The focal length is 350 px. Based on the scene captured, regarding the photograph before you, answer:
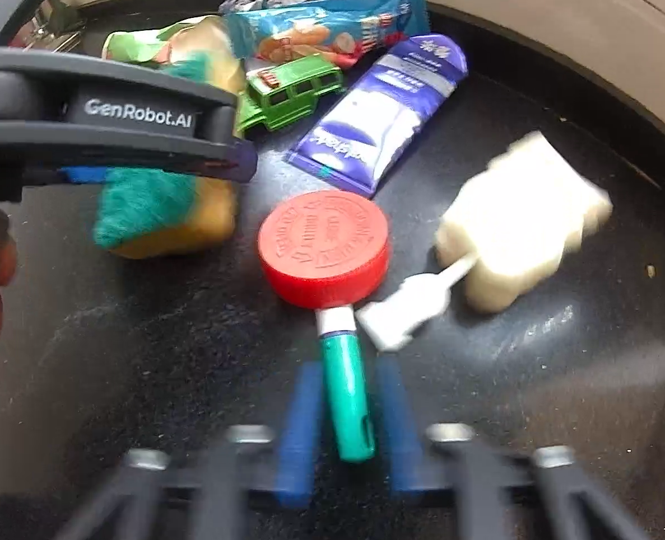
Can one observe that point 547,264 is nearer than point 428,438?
No

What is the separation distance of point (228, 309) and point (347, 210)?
6.6cm

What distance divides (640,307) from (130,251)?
0.260 m

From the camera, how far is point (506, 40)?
17.3 cm

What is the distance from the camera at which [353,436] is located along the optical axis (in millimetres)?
107

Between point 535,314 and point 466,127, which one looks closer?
point 535,314

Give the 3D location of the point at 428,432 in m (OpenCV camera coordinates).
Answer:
(0.024, 0.041, 0.077)

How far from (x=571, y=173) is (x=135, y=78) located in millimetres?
165

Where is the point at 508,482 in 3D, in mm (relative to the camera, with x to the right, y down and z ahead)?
(40, 49, 60)

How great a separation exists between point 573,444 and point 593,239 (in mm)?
107

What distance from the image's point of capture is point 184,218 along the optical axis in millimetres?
133

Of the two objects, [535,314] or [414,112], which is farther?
[414,112]

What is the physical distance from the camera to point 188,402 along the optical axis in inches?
5.04

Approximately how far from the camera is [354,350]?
0.120 metres

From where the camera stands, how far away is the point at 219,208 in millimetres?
146

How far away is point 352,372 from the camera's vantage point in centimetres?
11.6

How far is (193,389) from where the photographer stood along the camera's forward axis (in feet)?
0.427

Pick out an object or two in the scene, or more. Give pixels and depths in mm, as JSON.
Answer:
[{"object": "white foam brush", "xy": [511, 231], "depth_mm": 117}, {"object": "red lid", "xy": [326, 248], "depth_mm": 126}, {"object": "green toy car", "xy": [291, 92], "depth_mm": 177}, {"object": "green marker", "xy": [345, 394], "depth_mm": 112}]
